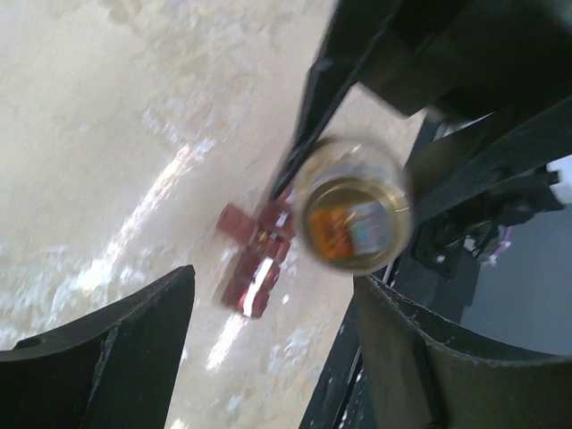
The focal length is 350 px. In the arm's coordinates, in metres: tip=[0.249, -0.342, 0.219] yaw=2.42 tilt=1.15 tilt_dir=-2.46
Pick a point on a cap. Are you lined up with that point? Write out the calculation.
Cap: pixel (353, 217)
Going straight down, the gripper lands at: (202, 297)
Error right in the picture ≈ 0.014 m
Error up in the picture ≈ 0.015 m
Picture right, in the arm's axes = (cos(yaw), sin(yaw)) = (cos(2.42), sin(2.42)) = (-0.751, 0.661)
Picture up, in the arm's axes = (-sin(yaw), cos(yaw)) = (-0.661, -0.751)
Move = error right × picture right + error up × picture up = 0.014 × (-0.751, 0.661) + 0.015 × (-0.661, -0.751) = (-0.020, -0.002) m
Target = tip + move = (0.249, -0.342) + (-0.020, -0.002) = (0.229, -0.344) m
Distance to move = √((-0.020)² + (-0.002)²) = 0.02010 m
Lined up (within 0.02 m)? 0.02010 ≥ 0.02, so no
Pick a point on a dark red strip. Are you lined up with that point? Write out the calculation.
Dark red strip: pixel (255, 264)
Going straight down, the gripper lands at: (202, 297)
Error right in the picture ≈ 0.045 m
Error up in the picture ≈ 0.031 m
Picture right, in the arm's axes = (cos(yaw), sin(yaw)) = (cos(2.42), sin(2.42)) = (-0.751, 0.661)
Picture up, in the arm's axes = (-sin(yaw), cos(yaw)) = (-0.661, -0.751)
Move = error right × picture right + error up × picture up = 0.045 × (-0.751, 0.661) + 0.031 × (-0.661, -0.751) = (-0.054, 0.006) m
Target = tip + move = (0.249, -0.342) + (-0.054, 0.006) = (0.195, -0.336) m
Distance to move = √((-0.054)² + 0.006²) = 0.054 m
Lined up (within 0.02 m)? 0.054 ≥ 0.02, so no
